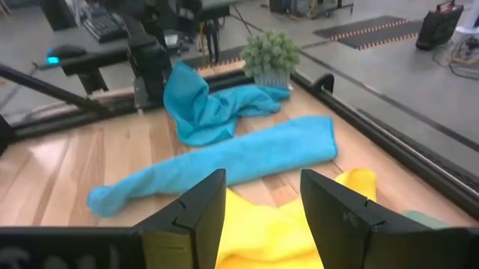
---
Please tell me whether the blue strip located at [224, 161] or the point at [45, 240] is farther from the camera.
blue strip located at [224, 161]
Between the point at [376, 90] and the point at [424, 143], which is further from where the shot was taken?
point at [376, 90]
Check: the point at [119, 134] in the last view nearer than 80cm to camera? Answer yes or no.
Yes.
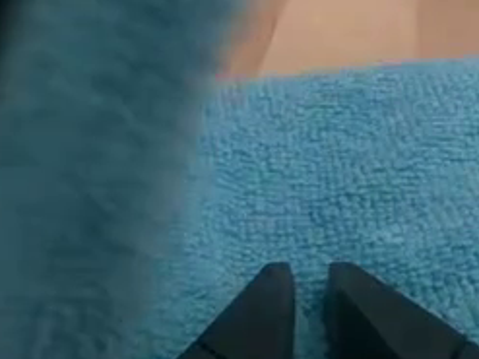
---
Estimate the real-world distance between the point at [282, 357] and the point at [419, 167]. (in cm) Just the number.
6.0
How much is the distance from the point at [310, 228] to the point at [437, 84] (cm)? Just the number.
4.7
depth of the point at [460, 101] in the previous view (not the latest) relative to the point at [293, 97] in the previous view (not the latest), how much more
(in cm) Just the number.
139.4
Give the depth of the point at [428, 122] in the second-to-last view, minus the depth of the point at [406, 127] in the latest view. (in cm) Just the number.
169.2
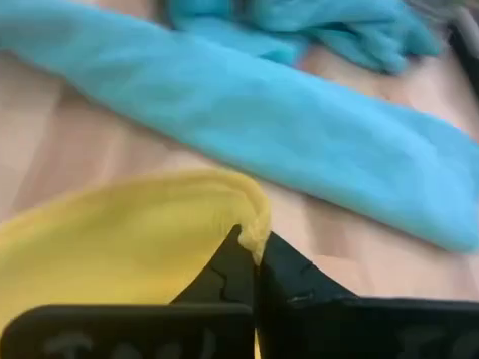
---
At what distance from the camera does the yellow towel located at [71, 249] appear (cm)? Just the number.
15.5
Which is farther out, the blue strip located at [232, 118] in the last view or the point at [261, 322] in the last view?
blue strip located at [232, 118] in the last view
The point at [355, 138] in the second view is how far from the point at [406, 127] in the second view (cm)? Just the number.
1.1
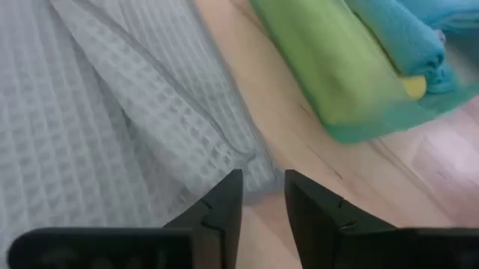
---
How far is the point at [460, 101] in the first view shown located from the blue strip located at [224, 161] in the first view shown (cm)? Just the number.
245.6
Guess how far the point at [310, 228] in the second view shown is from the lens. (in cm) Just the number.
11.5
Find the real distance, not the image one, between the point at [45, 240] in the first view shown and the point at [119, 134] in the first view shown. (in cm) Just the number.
57.7
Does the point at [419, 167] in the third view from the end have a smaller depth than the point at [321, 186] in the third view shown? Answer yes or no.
Yes.
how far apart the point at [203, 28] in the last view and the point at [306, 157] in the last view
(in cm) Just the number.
11.9
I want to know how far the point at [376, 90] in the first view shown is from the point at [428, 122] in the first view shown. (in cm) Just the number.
57.1
